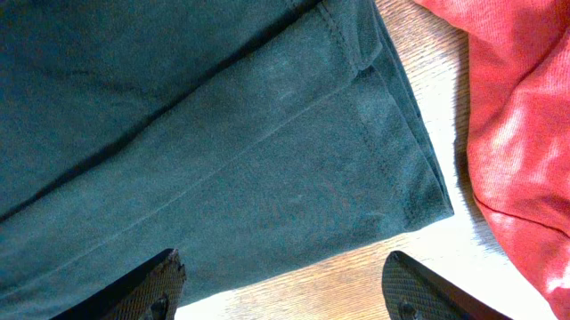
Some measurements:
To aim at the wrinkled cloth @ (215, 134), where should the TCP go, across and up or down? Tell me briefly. Go 0.043 meters to the left and 0.010 meters up.
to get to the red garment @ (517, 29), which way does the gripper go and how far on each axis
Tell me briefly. Go 0.094 meters to the right, 0.071 meters up and 0.055 meters forward.
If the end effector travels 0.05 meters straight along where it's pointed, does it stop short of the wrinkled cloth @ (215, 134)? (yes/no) Yes.
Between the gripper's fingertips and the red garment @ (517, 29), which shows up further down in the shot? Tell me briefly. In the shot, the gripper's fingertips appear further down.
